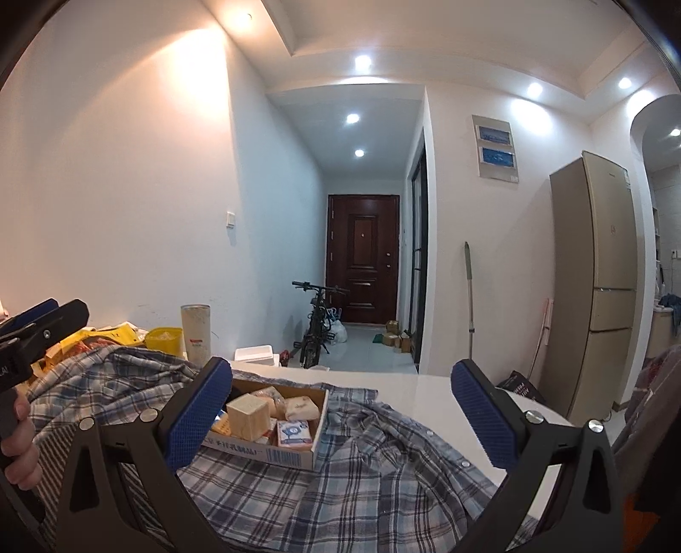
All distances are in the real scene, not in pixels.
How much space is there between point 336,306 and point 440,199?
3097 mm

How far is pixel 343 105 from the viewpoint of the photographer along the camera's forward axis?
195.4 centimetres

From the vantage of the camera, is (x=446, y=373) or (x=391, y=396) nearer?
(x=391, y=396)

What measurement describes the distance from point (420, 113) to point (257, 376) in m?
2.274

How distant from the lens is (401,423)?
36.7 cm

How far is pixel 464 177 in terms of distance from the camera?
1475 millimetres

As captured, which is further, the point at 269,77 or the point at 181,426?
the point at 269,77

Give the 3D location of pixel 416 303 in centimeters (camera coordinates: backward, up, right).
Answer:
(-291.8, -22.8, 87.8)

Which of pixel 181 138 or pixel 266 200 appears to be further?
pixel 266 200

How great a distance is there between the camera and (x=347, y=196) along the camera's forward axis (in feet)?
13.971

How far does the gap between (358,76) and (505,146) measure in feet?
3.954

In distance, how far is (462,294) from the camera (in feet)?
4.990

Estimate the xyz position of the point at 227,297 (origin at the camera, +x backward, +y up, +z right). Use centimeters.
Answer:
(-150.9, -8.0, -69.0)

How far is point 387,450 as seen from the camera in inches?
12.72

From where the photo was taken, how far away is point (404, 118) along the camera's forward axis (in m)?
2.068

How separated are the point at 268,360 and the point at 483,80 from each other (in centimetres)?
254.2

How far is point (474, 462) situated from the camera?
287mm

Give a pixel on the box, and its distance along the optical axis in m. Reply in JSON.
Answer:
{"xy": [294, 457], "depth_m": 0.291}
